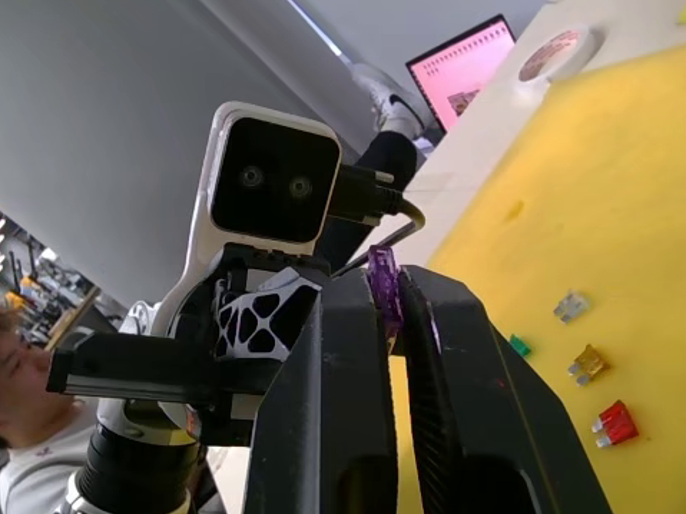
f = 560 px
- I need the actual distance from the spot at pixel column 613, row 424 to the spot at pixel column 229, row 467, not the on-screen one.
- 37 centimetres
- Give the depth of the spot at pixel column 229, row 467 relative to the camera.
- 52 centimetres
- Next: depth of the spot at pixel column 448, row 85 minus depth of the spot at pixel column 613, row 424.
- 86 centimetres
